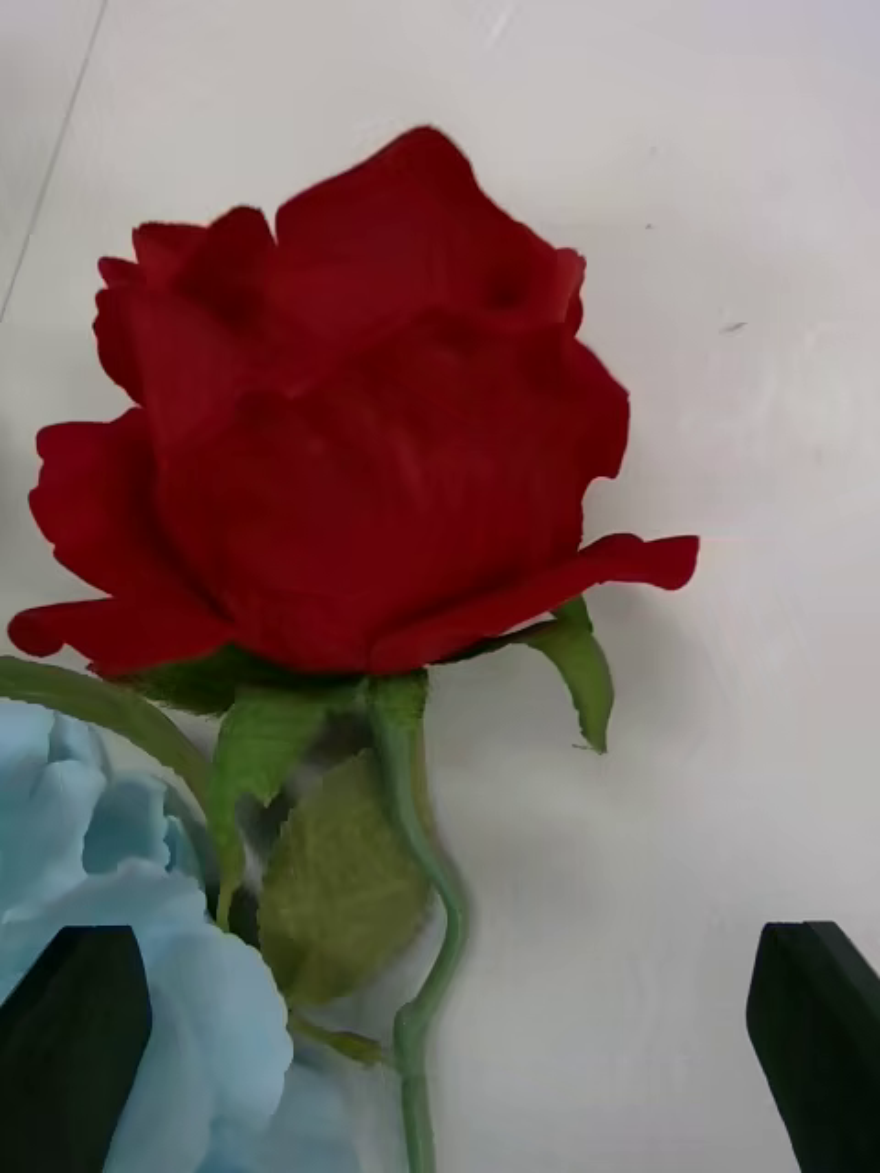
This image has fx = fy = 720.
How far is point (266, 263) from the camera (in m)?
0.08
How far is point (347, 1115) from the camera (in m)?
0.15
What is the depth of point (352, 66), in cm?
13.3
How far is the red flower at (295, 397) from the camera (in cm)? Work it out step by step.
True size ≈ 5.6 cm
Edge pixels: (238, 208), (379, 671)
Apparent size = √((379 - 238)² + (671 - 208)²) = 484 px
Distance = focal length · true size / apparent size = 720 · 5.6 / 484 = 8.3 cm
